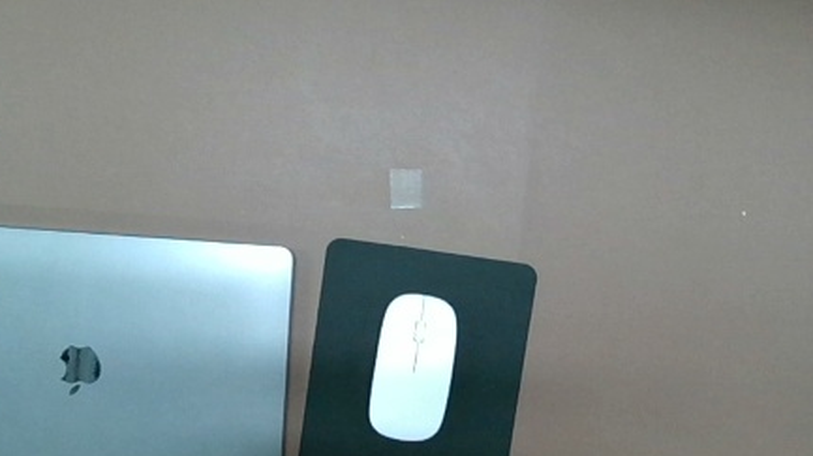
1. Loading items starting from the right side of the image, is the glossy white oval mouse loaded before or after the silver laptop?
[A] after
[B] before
[B] before
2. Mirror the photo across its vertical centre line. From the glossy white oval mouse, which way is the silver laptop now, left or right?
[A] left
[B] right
[B] right
